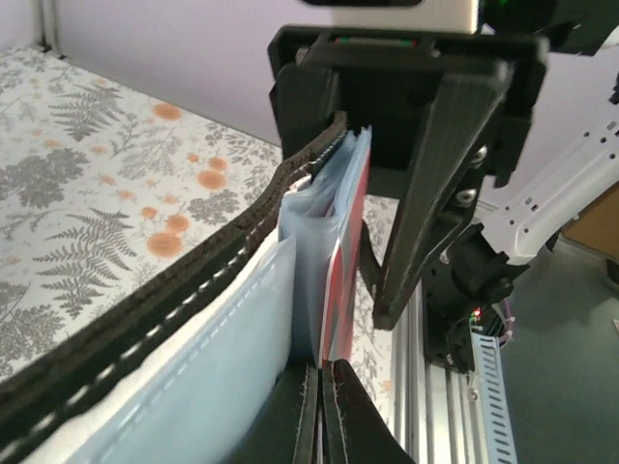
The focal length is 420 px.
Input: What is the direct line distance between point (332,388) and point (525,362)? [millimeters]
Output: About 624 mm, straight-line.
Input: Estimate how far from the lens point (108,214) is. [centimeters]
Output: Approximately 53.1 cm.
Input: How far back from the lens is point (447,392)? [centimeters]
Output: It's about 52.0 cm away.
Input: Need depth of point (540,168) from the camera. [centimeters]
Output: The camera is 78.6 cm from point (540,168).
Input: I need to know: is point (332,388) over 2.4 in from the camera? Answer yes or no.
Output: Yes
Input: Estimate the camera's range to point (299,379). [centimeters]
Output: Point (299,379) sits about 7.9 cm away.
